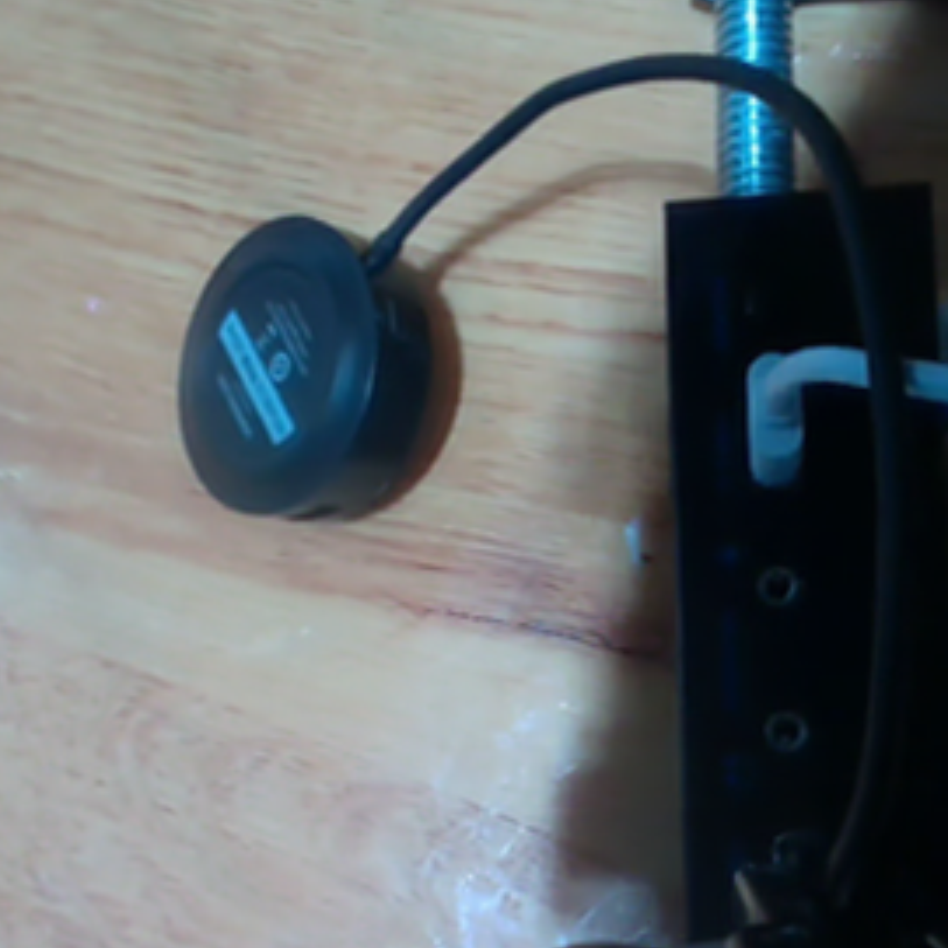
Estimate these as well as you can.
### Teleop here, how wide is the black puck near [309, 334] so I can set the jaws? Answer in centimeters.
5.2 centimeters or so.

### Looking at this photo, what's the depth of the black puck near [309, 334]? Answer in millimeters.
Roughly 307 millimeters.

